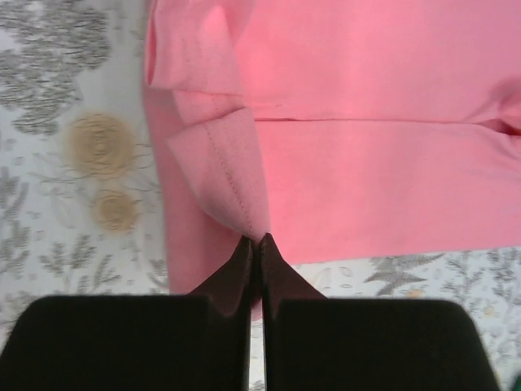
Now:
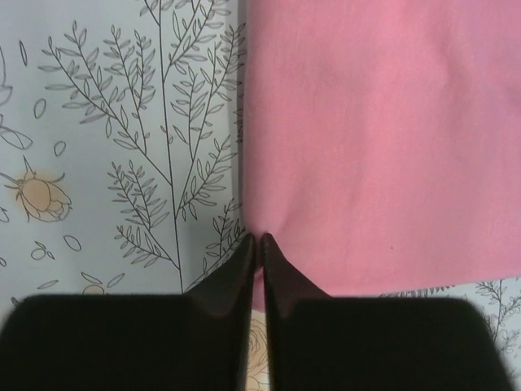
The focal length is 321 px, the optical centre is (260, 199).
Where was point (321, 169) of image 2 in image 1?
[338, 181]
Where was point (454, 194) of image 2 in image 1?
[426, 197]
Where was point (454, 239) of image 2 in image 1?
[427, 228]
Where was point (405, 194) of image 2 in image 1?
[393, 197]
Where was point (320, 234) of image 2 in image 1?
[337, 222]
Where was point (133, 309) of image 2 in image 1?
on the gripper
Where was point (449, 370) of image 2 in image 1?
on the gripper
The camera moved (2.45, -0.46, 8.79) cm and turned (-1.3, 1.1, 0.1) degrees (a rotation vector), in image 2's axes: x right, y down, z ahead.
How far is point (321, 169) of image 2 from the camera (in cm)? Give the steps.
In image 1: (338, 181)
Lens distortion: small
With the camera's turn undone = (338, 181) rotated by (1.3, -1.1, -0.1) degrees = (332, 174)
Parallax in x = 332 - 321 = 11 px
Pixels from centre = 332 - 260 = 72 px
Depth = (focal length · move right - pixels from centre · move ahead) / parallax = (321 · 2.45 - 72 · 8.79) / 11 = (786.45 - 632.88) / 11 = 153.57 / 11 = 14.0 cm
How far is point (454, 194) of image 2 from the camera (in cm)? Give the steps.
In image 1: (426, 197)
Lens distortion: small
With the camera's turn undone = (426, 197) rotated by (1.3, -1.1, -0.1) degrees = (418, 189)
Parallax in x = 418 - 454 = -36 px
Pixels from centre = 418 - 260 = 158 px
Depth = (focal length · move right - pixels from centre · move ahead) / parallax = (321 · 2.45 - 158 · 8.79) / (-36) = (786.45 - 1388.82) / (-36) = -602.37 / (-36) = 16.7 cm
